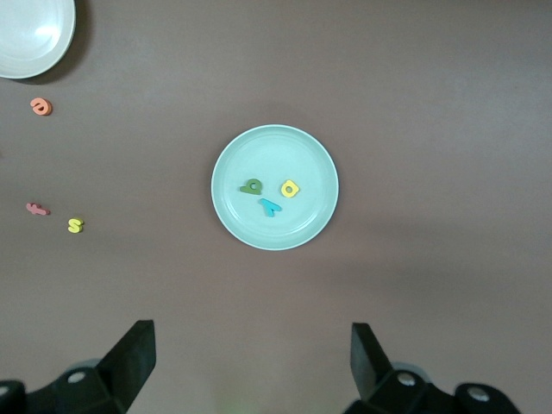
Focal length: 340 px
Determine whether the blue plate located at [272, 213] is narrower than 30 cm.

yes

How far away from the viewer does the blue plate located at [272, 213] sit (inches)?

21.6 in

